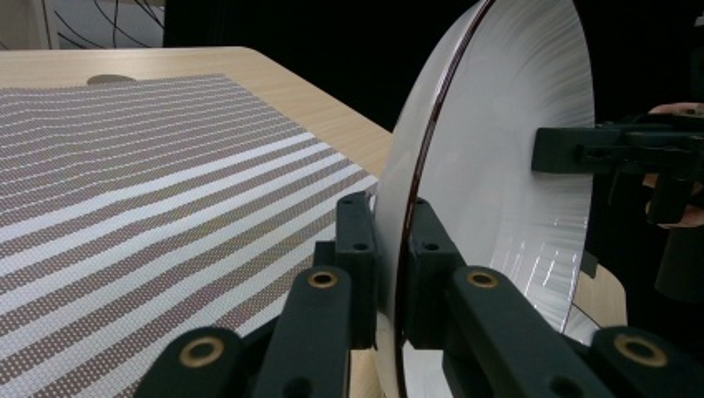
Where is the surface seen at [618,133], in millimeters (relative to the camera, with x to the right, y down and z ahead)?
(141, -35, 190)

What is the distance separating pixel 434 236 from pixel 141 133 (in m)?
0.31

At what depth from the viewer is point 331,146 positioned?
408 mm

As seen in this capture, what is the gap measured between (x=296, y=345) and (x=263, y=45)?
4.600 ft

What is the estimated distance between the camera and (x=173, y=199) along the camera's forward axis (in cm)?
26.5

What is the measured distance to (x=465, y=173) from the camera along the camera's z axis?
0.570 ft

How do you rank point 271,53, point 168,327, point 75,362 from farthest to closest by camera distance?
point 271,53, point 168,327, point 75,362

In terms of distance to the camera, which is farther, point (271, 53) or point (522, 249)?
point (271, 53)

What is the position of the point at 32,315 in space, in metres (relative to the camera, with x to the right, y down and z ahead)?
(-0.156, 0.057, 0.175)

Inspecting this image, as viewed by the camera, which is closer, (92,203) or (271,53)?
(92,203)

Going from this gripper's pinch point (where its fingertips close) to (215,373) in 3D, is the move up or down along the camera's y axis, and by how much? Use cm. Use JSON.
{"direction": "down", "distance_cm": 1.8}

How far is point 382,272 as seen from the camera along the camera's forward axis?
87 mm

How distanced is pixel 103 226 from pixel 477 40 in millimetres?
237

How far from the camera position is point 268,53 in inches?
51.20

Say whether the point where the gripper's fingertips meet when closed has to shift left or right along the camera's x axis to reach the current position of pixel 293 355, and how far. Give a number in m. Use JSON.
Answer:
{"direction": "left", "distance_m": 0.018}

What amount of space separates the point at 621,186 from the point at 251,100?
373 millimetres

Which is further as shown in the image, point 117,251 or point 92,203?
point 92,203

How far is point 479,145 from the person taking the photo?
0.17 metres

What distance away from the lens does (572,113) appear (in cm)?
19.1

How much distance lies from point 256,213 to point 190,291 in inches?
3.39

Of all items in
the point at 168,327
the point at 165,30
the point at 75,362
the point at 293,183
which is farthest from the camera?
the point at 165,30

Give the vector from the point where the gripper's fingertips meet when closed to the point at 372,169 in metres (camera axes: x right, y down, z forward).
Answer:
(0.013, -0.040, 0.287)

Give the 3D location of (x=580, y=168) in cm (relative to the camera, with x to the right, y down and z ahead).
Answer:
(12.4, -1.7, 19.4)

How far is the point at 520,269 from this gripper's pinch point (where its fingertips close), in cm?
11.4

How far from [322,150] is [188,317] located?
9.29 inches

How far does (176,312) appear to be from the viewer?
20.0cm

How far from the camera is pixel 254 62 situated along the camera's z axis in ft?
1.74
